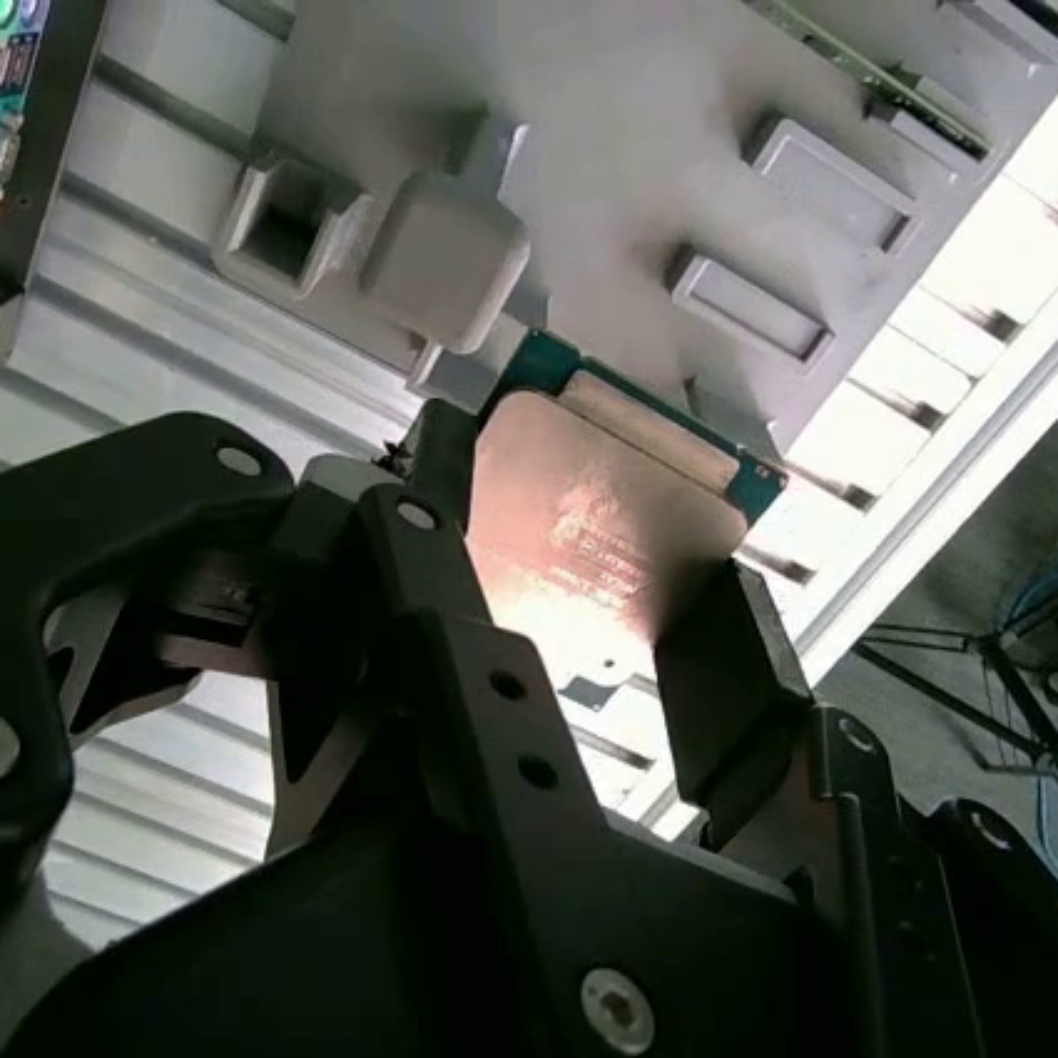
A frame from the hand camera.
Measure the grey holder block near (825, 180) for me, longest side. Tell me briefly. 5.9 cm, roughly.
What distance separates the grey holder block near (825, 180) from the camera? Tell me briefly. Estimated at 31.1 cm.
